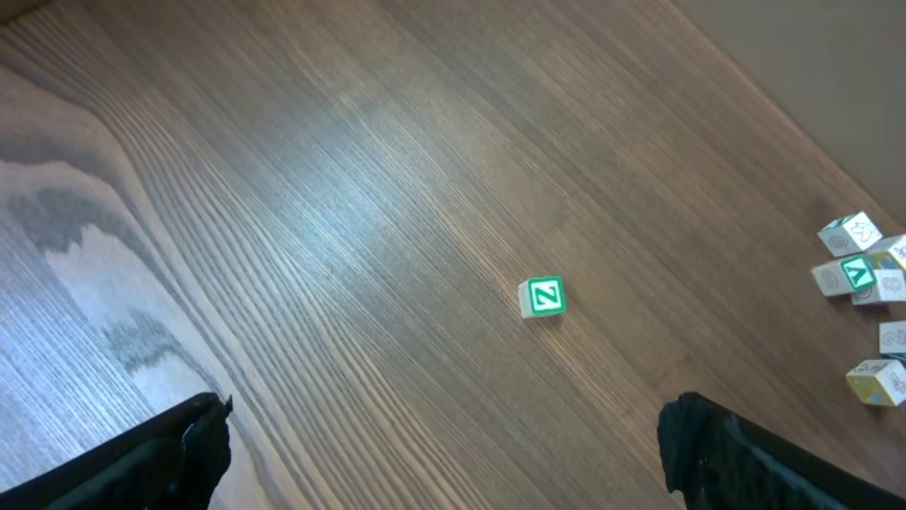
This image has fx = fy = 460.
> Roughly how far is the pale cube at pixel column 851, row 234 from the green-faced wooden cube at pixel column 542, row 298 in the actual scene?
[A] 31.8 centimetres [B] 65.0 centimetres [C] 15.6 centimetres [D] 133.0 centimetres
[A]
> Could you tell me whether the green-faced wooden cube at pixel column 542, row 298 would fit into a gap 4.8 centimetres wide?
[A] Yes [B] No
[A]
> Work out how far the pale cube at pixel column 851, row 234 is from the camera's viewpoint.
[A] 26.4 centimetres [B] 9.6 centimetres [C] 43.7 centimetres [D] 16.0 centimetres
[C]
